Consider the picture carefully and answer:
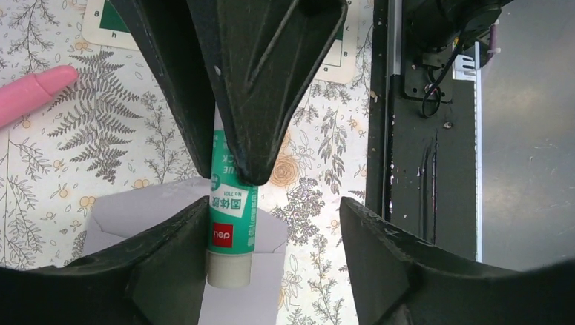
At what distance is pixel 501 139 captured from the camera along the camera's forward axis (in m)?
0.440

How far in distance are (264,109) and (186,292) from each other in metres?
0.068

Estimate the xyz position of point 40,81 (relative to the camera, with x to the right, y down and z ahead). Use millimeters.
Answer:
(-261, -85, 327)

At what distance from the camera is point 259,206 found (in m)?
0.376

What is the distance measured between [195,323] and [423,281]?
8.6 centimetres

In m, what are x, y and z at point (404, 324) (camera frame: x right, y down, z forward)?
(0.026, 0.037, 0.072)

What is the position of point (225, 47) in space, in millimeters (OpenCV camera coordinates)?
(-19, -35, 96)

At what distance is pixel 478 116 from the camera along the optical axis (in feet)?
1.439

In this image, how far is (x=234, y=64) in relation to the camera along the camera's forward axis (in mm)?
101

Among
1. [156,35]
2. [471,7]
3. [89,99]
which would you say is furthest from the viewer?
[89,99]

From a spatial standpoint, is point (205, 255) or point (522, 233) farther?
point (522, 233)

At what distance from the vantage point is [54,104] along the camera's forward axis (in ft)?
1.156

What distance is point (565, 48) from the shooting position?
47.8 cm

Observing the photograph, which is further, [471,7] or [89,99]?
[89,99]

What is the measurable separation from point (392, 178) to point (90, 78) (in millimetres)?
382

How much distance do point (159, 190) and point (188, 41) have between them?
10.74 inches

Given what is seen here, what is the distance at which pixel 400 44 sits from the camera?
0.431m

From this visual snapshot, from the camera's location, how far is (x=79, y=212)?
34.2cm

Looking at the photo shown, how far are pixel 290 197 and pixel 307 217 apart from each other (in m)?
0.032

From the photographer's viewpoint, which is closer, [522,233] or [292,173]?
[292,173]

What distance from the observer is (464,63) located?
44.6 centimetres

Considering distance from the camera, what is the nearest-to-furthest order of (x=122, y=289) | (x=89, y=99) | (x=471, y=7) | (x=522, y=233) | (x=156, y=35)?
(x=122, y=289)
(x=156, y=35)
(x=471, y=7)
(x=89, y=99)
(x=522, y=233)

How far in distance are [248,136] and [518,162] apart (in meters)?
0.466
